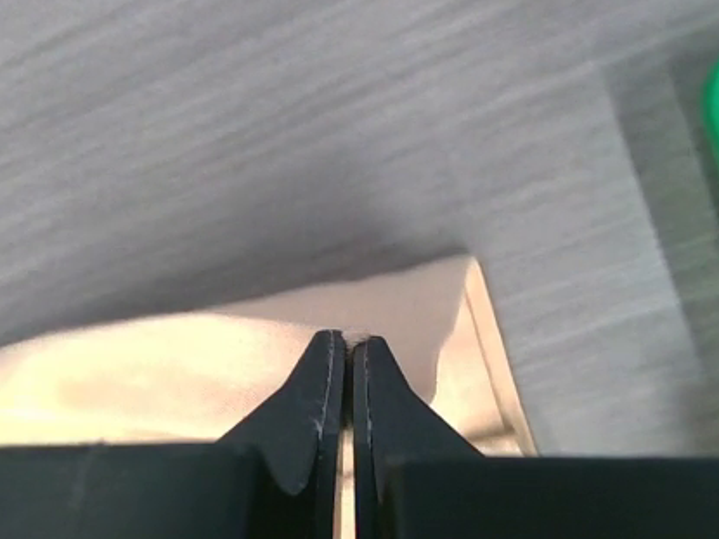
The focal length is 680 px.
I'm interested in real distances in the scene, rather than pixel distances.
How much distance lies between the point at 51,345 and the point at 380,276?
5.69 inches

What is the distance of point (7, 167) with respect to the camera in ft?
0.972

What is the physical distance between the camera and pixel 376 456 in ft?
0.265

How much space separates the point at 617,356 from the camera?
24.9 centimetres

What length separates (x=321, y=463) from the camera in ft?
0.260

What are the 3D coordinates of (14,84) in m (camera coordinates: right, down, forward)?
(-0.149, -0.080, 0.292)

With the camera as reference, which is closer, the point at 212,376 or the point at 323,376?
the point at 323,376

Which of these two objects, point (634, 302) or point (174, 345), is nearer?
point (634, 302)

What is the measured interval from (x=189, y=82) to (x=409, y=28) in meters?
0.091

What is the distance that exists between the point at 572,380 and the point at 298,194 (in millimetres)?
127

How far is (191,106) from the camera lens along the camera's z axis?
0.276 metres

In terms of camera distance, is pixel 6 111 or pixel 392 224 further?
pixel 6 111

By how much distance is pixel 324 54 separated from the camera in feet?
0.862

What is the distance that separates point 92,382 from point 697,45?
267 millimetres

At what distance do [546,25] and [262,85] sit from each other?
0.110 metres

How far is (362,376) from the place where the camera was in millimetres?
114

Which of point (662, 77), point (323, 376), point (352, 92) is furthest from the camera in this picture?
point (352, 92)

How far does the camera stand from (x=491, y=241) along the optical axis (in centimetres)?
25.6

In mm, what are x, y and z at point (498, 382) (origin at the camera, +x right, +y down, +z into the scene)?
(53, 43, 258)

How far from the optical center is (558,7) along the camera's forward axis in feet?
0.800

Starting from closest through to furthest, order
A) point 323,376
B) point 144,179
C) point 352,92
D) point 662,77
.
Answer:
point 323,376, point 662,77, point 352,92, point 144,179

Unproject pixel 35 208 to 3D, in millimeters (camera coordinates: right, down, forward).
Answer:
(-141, -26, 295)

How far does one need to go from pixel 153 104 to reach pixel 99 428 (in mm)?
137
